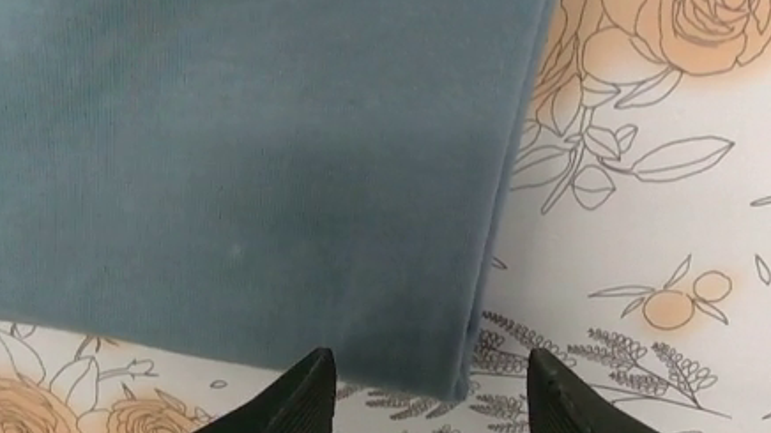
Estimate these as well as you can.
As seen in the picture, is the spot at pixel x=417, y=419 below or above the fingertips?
below
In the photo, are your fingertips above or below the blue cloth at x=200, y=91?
below
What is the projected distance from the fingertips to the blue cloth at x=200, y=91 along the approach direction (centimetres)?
3.4
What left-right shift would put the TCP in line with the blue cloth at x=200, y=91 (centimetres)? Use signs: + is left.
+4.5
